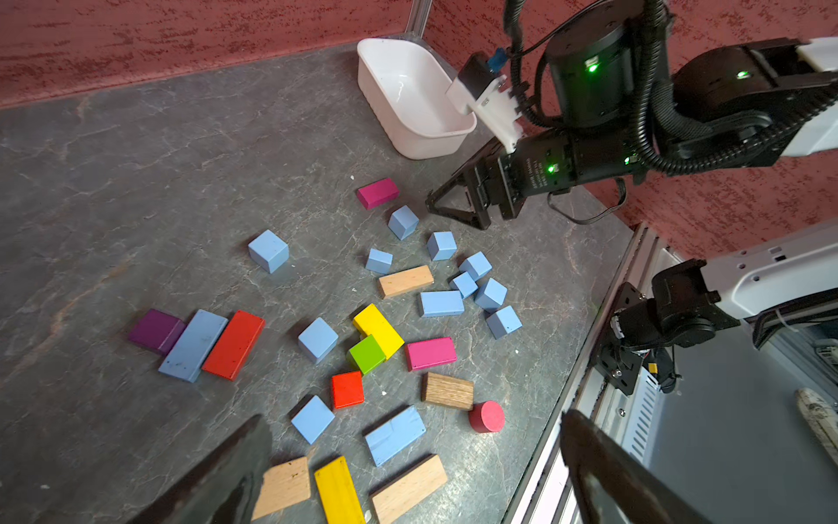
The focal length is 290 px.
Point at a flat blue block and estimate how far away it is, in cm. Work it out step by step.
Pixel: (394, 436)
Opposite edges: (370, 453), (421, 418)
Size in the image = sqrt((421 - 370)**2 + (453 - 418)**2) = 62 px
Real size ~ 6.0 cm
Distance from the camera = focal length * real size / size in the image = 290 * 6.0 / 62 = 28.1 cm
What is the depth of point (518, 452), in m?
0.349
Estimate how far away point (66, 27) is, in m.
0.351
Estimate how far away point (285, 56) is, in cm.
55.2
